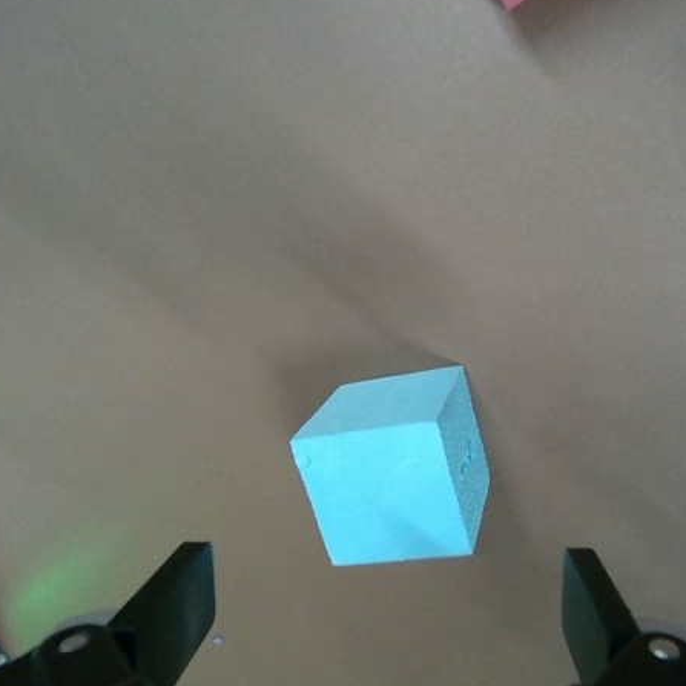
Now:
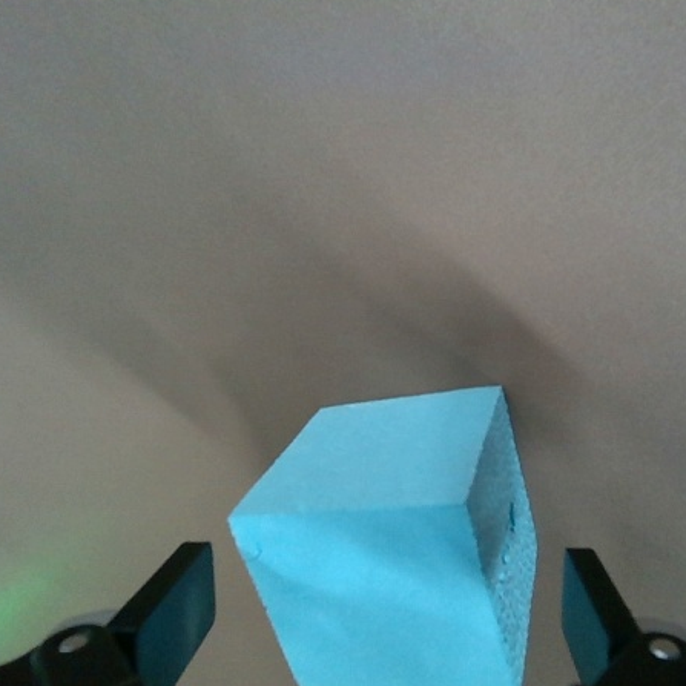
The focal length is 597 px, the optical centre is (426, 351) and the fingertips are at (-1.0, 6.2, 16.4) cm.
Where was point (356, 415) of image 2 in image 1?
[366, 386]
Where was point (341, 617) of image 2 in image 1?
[361, 505]
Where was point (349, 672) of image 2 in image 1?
[366, 545]
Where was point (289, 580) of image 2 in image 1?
[328, 482]
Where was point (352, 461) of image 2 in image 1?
[365, 411]
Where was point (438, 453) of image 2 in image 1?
[420, 404]
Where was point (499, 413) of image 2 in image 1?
[460, 380]
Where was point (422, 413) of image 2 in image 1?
[410, 382]
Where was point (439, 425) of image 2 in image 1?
[421, 387]
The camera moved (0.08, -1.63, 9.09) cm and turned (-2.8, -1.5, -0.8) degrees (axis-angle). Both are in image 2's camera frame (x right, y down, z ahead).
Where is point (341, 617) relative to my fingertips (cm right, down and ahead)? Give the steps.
Same point in image 1: (361, 505)
Lens distortion: small
Corrected for the turn = (361, 505) rotated by (2.8, 1.5, 0.8) degrees = (376, 473)
Disparity in y = 473 − 617 = -144 px
Pixels from centre = 473 − 351 = 122 px
Depth = (focal length × move down − pixels from centre × move ahead) / disparity = (597 × (-1.63) − 122 × 9.09) / (-144) = (-973.11 − 1108.98) / (-144) = -2082.09 / (-144) = 14.5 cm
Right of the camera = (x − centre x) × depth / focal length = (341 − 426) × 14.5 / 597 = -2.1 cm
Down from the camera = (y − centre y) × depth / focal length = (617 − 351) × 14.5 / 597 = 6.5 cm
Offset = (right, down, depth) − fingertips = (-2.1, 6.5, 14.5) − (-1.0, 6.2, 16.4) = (-1.1, 0.3, -1.9) cm
Between the fingers? yes
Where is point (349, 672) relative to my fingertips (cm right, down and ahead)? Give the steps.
Same point in image 1: (366, 545)
Lens distortion: small
Corrected for the turn = (366, 545) rotated by (2.8, 1.5, 0.8) degrees = (380, 512)
Disparity in y = 512 − 672 = -160 px
Pixels from centre = 512 − 351 = 161 px
Depth = (focal length × move down − pixels from centre × move ahead) / disparity = (597 × (-1.63) − 161 × 9.09) / (-160) = (-973.11 − 1463.49) / (-160) = -2436.6 / (-160) = 15.2 cm
Right of the camera = (x − centre x) × depth / focal length = (349 − 426) × 15.2 / 597 = -2.0 cm
Down from the camera = (y − centre y) × depth / focal length = (672 − 351) × 15.2 / 597 = 8.2 cm
Offset = (right, down, depth) − fingertips = (-2.0, 8.2, 15.2) − (-1.0, 6.2, 16.4) = (-1.0, 2.0, -1.2) cm
Between the fingers? no
